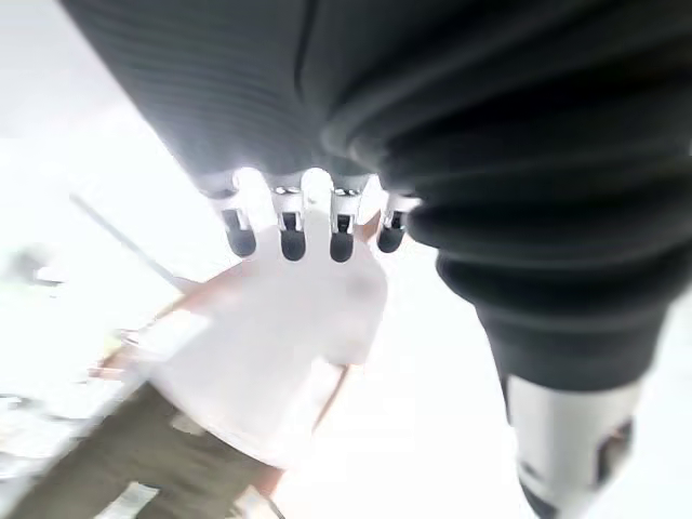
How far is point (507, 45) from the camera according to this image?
5.2 cm

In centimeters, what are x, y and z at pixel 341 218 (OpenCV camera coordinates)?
(-0.6, -3.0, 17.0)

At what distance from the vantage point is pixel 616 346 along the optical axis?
0.245ft

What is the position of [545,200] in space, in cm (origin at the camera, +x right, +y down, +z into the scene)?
(3.6, -1.4, 6.3)

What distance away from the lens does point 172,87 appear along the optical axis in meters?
0.070

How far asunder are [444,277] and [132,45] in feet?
0.272

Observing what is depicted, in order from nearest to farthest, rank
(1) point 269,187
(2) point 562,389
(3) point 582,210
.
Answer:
1. (3) point 582,210
2. (2) point 562,389
3. (1) point 269,187

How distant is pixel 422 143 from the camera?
6.9 centimetres

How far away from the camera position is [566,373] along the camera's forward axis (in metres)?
0.081

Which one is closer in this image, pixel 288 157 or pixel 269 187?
pixel 288 157

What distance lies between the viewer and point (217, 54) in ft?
0.205

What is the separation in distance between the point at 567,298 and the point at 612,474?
0.069 metres

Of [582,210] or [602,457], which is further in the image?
[602,457]

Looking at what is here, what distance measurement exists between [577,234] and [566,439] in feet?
0.214

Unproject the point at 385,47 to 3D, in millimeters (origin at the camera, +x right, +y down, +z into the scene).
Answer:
(6, -38, 57)

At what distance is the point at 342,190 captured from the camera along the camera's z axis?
0.475ft

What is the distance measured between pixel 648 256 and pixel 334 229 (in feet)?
0.450

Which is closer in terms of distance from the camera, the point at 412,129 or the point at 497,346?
the point at 412,129

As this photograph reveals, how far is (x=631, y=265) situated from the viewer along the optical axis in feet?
0.214

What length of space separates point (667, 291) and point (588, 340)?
17 millimetres

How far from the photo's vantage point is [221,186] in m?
0.113

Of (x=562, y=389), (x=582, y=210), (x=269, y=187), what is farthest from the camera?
(x=269, y=187)
